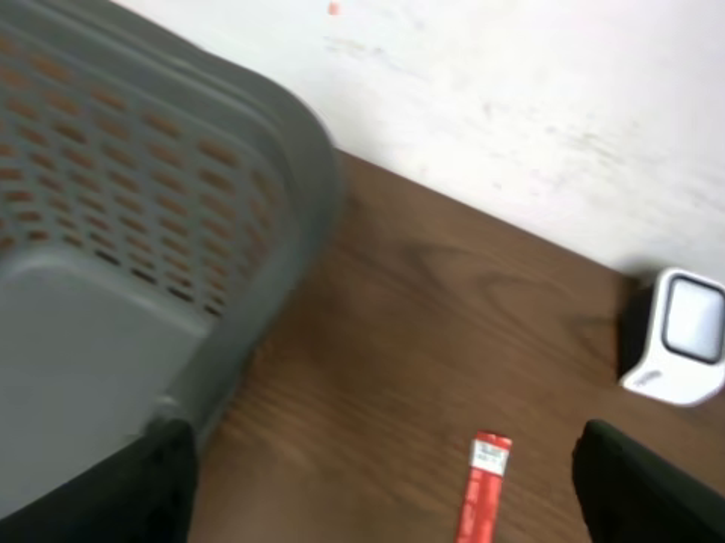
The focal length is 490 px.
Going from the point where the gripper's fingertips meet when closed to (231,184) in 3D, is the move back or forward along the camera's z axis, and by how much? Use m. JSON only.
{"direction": "forward", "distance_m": 0.186}

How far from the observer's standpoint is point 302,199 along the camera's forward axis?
8.49 inches

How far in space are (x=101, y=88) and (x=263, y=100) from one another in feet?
0.328

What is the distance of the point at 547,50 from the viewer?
434 millimetres

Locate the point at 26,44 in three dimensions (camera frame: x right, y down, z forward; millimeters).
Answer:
(-182, -124, 273)

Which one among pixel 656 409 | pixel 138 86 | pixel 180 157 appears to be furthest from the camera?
pixel 656 409

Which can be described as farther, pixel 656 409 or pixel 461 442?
pixel 656 409

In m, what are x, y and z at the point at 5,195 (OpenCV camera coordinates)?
(-0.273, -0.058, 0.385)

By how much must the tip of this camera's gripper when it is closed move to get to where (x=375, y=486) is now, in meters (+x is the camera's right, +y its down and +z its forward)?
(0.008, 0.152, 0.328)

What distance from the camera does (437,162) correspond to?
579 millimetres

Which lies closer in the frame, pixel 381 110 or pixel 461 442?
pixel 461 442

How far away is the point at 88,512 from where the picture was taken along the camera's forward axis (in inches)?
2.49

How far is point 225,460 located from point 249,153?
0.276 m

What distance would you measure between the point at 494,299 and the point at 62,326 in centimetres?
41.8

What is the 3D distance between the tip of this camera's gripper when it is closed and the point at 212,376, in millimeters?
91

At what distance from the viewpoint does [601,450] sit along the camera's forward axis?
0.271ft

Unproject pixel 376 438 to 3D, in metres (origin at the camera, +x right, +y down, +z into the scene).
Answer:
(0.014, 0.151, 0.444)

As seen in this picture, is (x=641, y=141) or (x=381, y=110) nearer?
(x=641, y=141)

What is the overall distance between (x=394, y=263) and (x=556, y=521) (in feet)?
0.973

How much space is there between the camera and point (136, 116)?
277 millimetres

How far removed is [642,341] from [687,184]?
16.7 centimetres

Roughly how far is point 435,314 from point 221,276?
9.52 inches

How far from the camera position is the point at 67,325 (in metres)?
0.414

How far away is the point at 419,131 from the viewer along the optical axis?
1.818 ft

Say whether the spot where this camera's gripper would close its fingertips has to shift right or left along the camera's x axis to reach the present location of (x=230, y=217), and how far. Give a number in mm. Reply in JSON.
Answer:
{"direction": "left", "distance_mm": 84}

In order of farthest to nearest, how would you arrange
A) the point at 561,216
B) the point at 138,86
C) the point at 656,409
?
the point at 561,216, the point at 656,409, the point at 138,86

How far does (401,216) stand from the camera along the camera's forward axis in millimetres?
580
